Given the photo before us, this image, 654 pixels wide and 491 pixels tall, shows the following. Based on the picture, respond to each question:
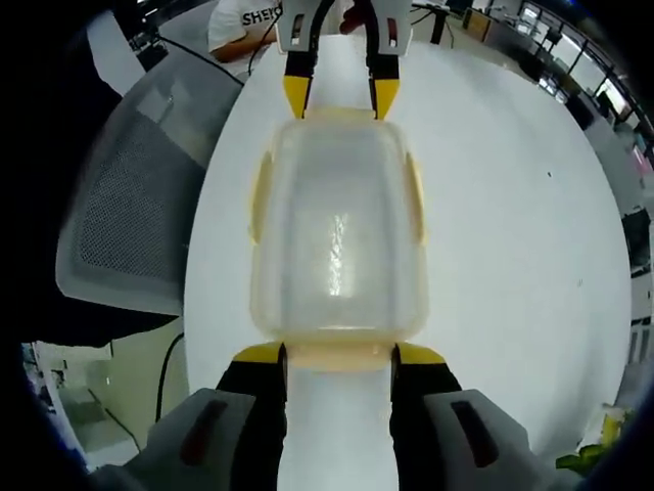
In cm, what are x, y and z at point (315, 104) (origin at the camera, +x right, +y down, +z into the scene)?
(-3.2, -22.3, 28.2)

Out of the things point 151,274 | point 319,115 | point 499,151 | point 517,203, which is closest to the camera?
point 319,115

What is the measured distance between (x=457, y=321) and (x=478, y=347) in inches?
1.77

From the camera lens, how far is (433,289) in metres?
0.204

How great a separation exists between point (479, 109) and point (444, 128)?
0.447 ft

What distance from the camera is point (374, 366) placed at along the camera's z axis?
0.373ft

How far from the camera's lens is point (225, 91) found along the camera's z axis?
30.9cm

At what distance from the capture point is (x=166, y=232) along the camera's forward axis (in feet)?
0.755

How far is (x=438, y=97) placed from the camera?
28.5 cm

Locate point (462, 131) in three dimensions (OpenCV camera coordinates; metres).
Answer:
(0.198, -0.183, 0.261)

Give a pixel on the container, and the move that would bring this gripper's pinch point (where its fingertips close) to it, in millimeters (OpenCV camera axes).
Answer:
(337,235), offset (-9, -67, 59)

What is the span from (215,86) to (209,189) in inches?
10.28

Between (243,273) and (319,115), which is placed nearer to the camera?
(319,115)

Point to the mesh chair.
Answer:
[133,205]

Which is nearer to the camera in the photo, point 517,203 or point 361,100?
point 517,203

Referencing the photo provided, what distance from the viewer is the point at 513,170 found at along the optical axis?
0.791 feet

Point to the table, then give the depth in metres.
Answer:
(511, 205), 0.225 metres

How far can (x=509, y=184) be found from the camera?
23.4 cm

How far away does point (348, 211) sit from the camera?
0.193 m

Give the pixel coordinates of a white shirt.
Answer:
(240, 26)

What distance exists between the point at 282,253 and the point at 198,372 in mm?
186
